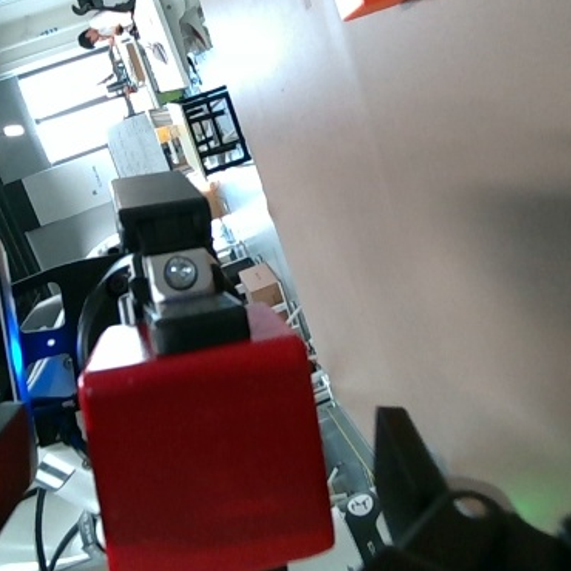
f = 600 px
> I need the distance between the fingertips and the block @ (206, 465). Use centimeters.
1.5 centimeters
